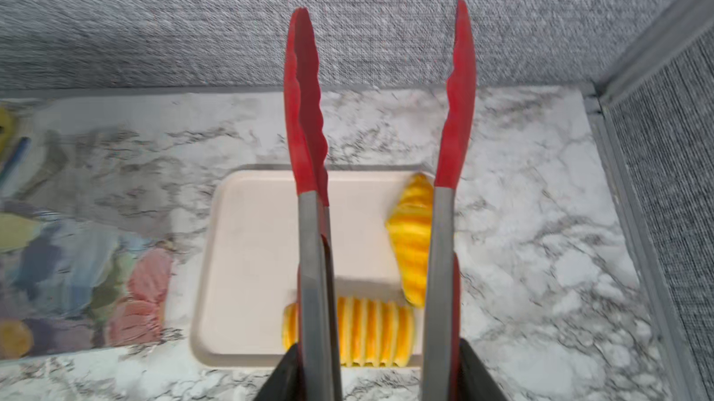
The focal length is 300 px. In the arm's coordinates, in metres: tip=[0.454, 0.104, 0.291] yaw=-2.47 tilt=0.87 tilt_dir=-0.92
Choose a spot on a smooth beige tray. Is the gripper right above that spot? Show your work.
Smooth beige tray: pixel (246, 291)
Going straight down, the gripper lands at: (372, 340)
Error right in the picture ≈ -0.154 m
Error up in the picture ≈ 0.048 m
Picture right, in the arm's axes = (cos(yaw), sin(yaw)) = (cos(-2.47), sin(-2.47)) = (-0.783, -0.622)
Picture up, in the arm's axes = (-sin(yaw), cos(yaw)) = (0.622, -0.783)
Move = error right × picture right + error up × picture up = -0.154 × (-0.783, -0.622) + 0.048 × (0.622, -0.783) = (0.150, 0.058) m
Goal = tip + move = (0.454, 0.104) + (0.150, 0.058) = (0.604, 0.162) m
Length of the move = √(0.150² + 0.058²) = 0.161 m
Lined up (within 0.02 m)? 0.161 ≥ 0.02, so no
